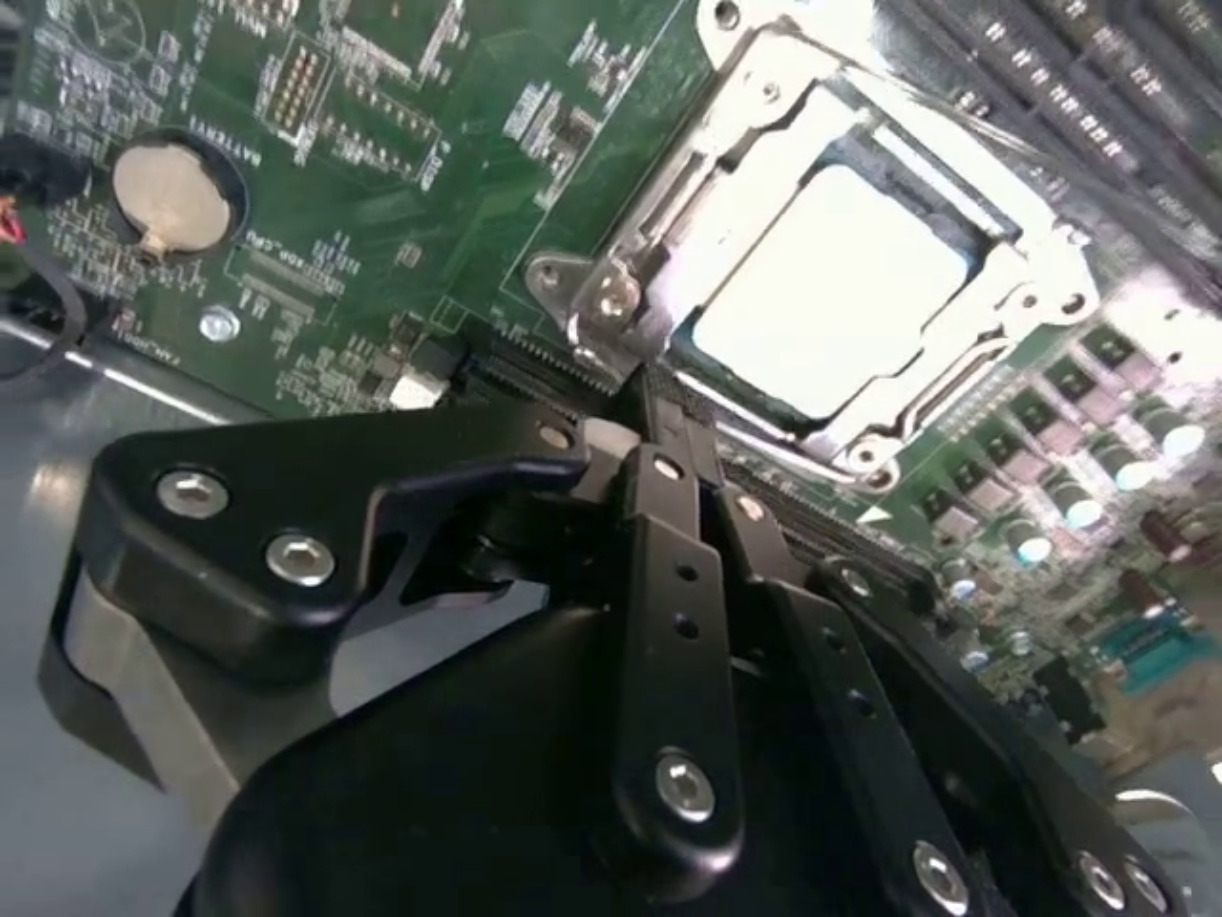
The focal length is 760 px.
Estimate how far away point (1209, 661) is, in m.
0.21
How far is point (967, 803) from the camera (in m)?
0.10
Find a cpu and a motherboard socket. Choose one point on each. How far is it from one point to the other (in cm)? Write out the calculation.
Cpu: at (831, 316), depth ≈ 15.2 cm
Motherboard socket: at (629, 285), depth ≈ 14.9 cm
Difference in the image plane ≈ 4.1 cm
Depth difference = 15.2 - 14.9 = 0.3 cm
Distance = √(difference in the image plane² + depth difference²) = √(4.1² + 0.3²) = 4.1 cm
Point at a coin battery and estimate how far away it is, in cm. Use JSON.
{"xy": [174, 191], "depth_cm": 13.6}
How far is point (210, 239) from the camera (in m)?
0.14
